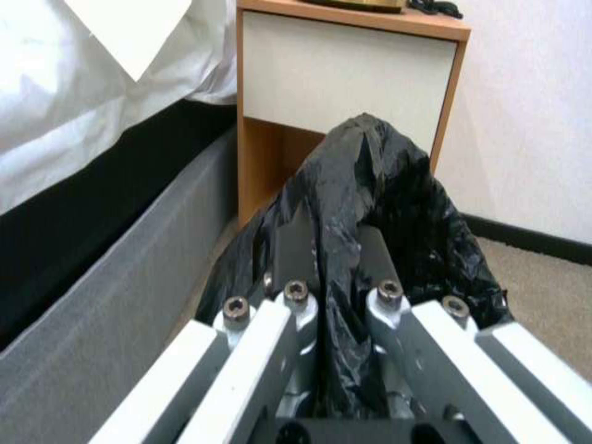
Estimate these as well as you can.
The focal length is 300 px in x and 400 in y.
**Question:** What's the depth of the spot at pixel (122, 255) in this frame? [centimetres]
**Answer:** About 44.7 cm.

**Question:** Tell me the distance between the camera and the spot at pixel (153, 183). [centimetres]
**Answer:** About 52.0 cm.

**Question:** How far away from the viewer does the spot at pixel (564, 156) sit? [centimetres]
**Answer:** About 78.0 cm.

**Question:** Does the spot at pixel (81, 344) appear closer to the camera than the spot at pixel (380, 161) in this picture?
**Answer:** No.

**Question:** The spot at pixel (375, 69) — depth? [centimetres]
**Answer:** About 51.7 cm.

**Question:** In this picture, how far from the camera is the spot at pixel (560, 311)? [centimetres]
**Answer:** About 72.6 cm.

